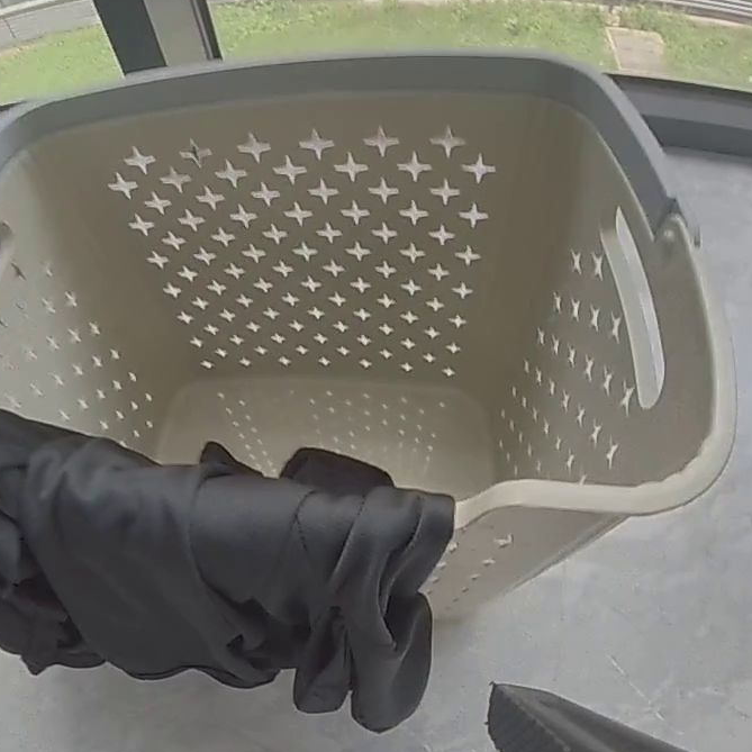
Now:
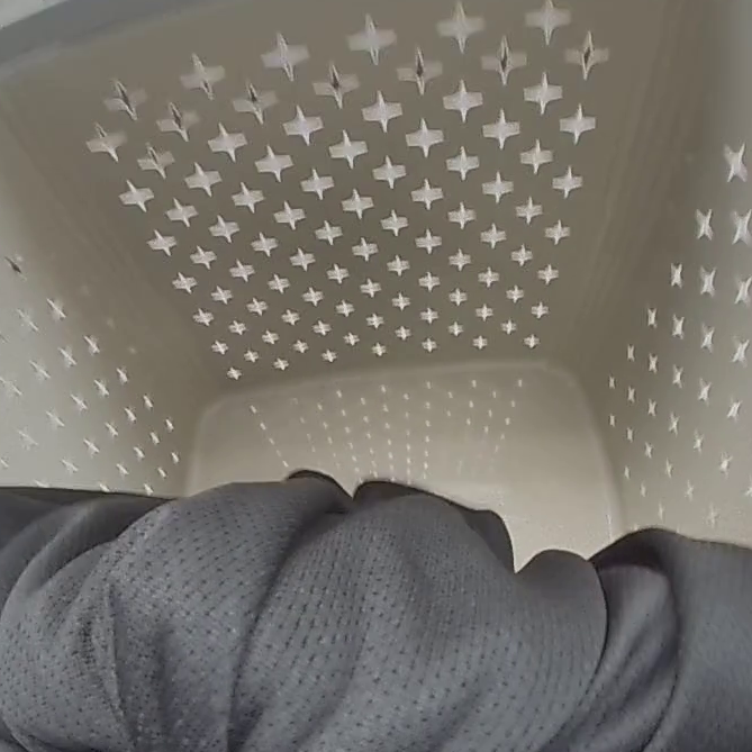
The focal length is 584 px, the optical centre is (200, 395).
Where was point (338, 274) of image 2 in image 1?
[291, 300]
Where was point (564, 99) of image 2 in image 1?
[462, 197]
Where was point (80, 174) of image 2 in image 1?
[101, 207]
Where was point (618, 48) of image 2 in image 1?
[501, 167]
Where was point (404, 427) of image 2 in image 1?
[347, 428]
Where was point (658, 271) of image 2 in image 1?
[532, 332]
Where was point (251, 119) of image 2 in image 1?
[228, 185]
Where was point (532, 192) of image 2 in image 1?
[440, 260]
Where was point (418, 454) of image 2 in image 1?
[360, 451]
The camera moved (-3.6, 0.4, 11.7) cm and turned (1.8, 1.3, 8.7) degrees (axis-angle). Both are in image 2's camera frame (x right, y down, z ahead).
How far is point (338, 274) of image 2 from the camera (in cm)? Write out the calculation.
Same point in image 1: (291, 300)
Lens distortion: small
With the camera's turn undone = (291, 300) rotated by (-1.8, -1.3, -8.7) degrees = (263, 307)
Disparity in x = 263 - 338 = -75 px
Pixels from centre = 263 - 200 = 63 px
Depth = (focal length * move right - pixels from centre * move ahead) / disparity = (584 * (-3.6) - 63 * 11.7) / (-75) = (-2102.4 - 737.1) / (-75) = -2839.5 / (-75) = 37.9 cm
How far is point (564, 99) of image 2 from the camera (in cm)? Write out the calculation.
Same point in image 1: (462, 197)
Lens distortion: too large to triangulate
Estimated depth: about 23.5 cm
